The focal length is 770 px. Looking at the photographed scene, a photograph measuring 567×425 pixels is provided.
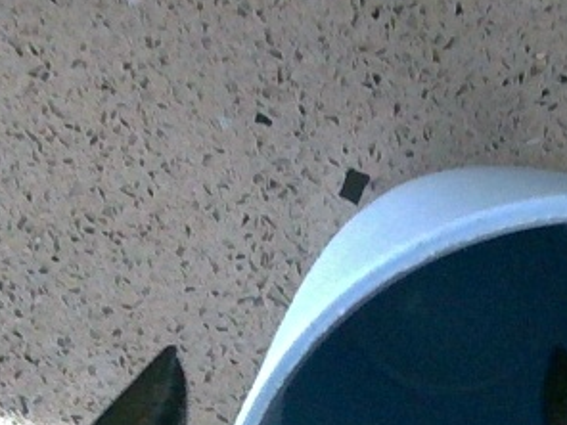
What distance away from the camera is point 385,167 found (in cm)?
17.8

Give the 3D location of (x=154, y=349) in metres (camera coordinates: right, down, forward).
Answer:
(-0.032, 0.034, 0.189)

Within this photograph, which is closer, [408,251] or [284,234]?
[408,251]

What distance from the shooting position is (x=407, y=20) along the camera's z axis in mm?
173

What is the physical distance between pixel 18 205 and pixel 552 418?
0.14 m

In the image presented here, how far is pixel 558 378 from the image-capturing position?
94mm

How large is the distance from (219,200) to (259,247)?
0.01 meters

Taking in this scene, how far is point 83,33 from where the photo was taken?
7.04 inches

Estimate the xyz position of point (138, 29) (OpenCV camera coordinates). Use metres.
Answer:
(-0.034, -0.043, 0.178)

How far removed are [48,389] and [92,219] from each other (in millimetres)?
46

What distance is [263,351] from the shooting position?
0.19 metres

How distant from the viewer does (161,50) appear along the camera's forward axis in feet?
0.58

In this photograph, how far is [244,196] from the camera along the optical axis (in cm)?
18.2

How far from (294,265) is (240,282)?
0.045ft

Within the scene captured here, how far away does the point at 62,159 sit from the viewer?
18.4 centimetres

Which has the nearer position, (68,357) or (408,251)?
(408,251)

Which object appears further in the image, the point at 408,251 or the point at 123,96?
the point at 123,96

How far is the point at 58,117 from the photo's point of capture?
182 mm

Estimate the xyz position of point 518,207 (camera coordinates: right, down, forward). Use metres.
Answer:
(0.021, 0.000, 0.069)

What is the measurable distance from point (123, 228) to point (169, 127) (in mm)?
27

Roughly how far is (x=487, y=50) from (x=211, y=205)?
0.07m
